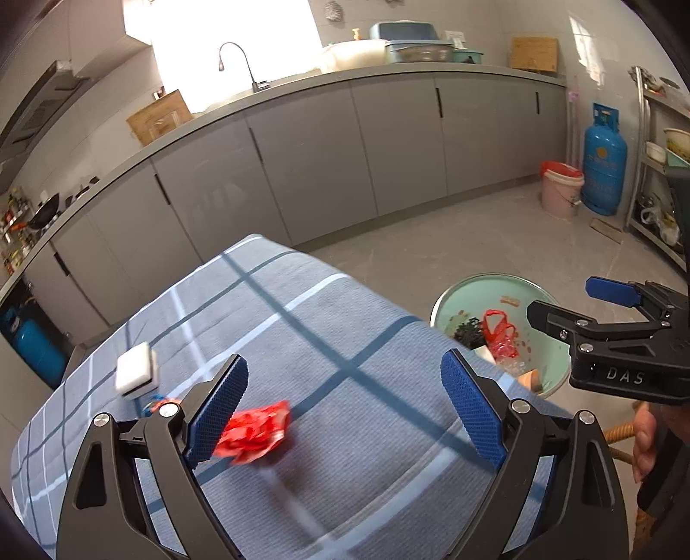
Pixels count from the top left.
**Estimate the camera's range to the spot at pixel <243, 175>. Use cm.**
95.4

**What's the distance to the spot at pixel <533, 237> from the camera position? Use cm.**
99.9

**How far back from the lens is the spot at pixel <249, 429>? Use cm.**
15.2

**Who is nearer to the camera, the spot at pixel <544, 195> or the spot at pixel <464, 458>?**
spot at pixel <464, 458>

